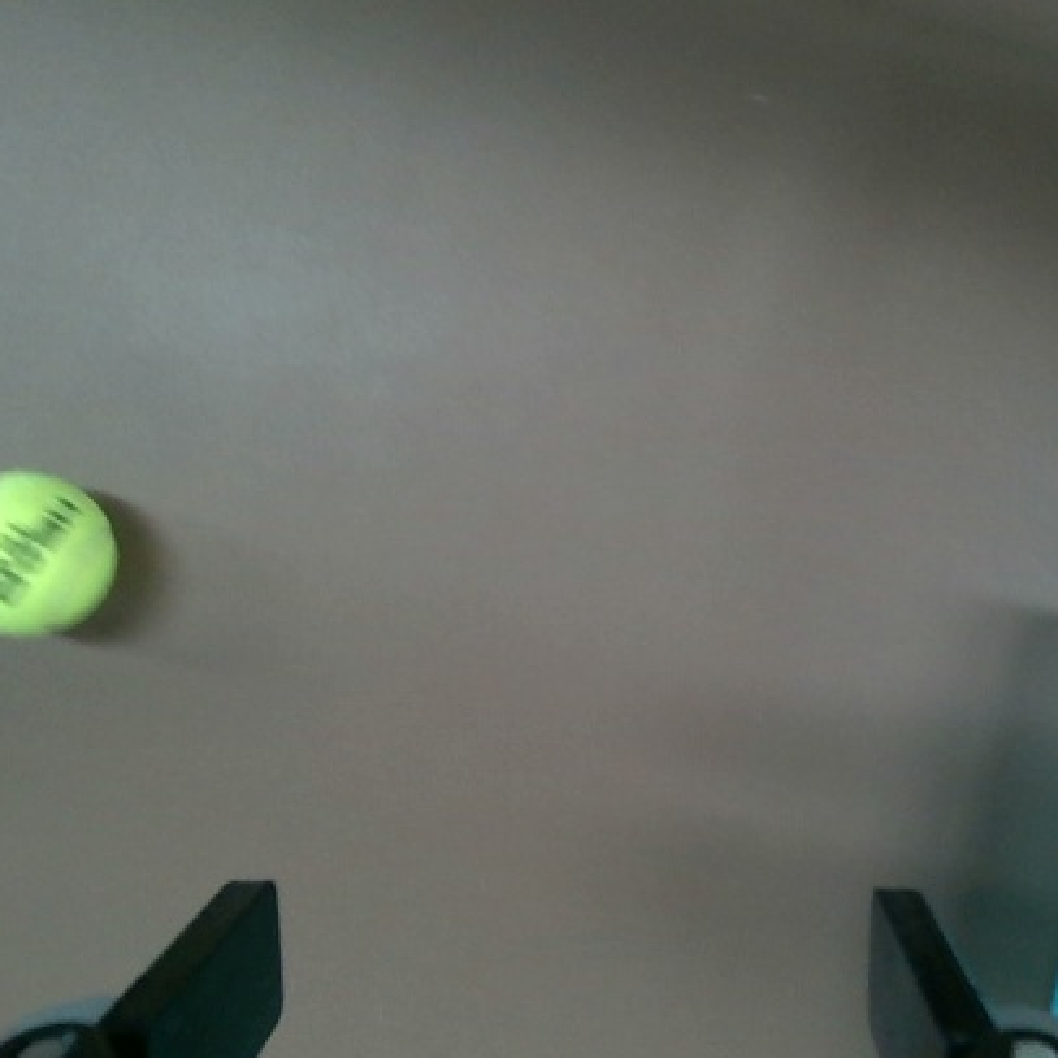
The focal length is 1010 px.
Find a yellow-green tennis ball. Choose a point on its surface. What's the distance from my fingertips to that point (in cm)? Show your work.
Where the fingertips would meet: at (585, 911), depth ≈ 16.4 cm
Yellow-green tennis ball: at (16, 547), depth ≈ 39.0 cm
Ahead = object depth - fingertip depth = 39.0 - 16.4 = 22.6 cm
Right of the fingertips ≈ -23.7 cm
Down from the fingertips ≈ -5.9 cm
Distance = sqrt(ahead^2 + right^2 + down^2) = sqrt(22.6^2 + (-23.7)^2 + (-5.9)^2) = 33.3 cm
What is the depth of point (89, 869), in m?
0.449
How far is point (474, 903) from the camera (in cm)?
45.3
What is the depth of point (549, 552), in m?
0.446
